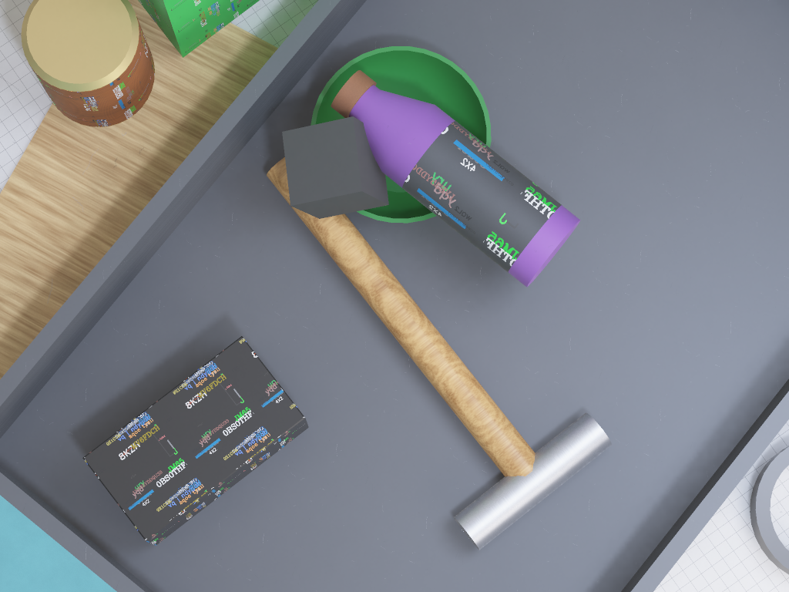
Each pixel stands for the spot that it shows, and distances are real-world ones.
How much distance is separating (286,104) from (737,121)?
303 millimetres

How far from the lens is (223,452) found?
1.451m

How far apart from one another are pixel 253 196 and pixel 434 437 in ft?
0.659

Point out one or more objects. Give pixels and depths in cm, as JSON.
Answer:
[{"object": "hammer", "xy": [457, 386], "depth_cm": 150.1}, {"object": "box", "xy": [196, 442], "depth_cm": 145.2}]

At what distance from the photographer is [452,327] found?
1.533m

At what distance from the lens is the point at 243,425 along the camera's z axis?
145.4cm

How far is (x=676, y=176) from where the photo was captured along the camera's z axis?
154.8 cm

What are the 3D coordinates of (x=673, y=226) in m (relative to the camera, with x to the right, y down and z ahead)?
(0.185, -0.046, 1.543)

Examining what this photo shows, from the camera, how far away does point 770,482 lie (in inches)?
59.05

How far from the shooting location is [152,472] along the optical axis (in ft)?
4.754

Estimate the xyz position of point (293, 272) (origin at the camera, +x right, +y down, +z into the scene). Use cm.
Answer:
(-6.7, -1.6, 153.7)

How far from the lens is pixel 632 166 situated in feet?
5.082

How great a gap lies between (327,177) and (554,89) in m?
0.195

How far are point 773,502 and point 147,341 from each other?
0.425 metres

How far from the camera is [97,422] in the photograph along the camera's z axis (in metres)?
1.522
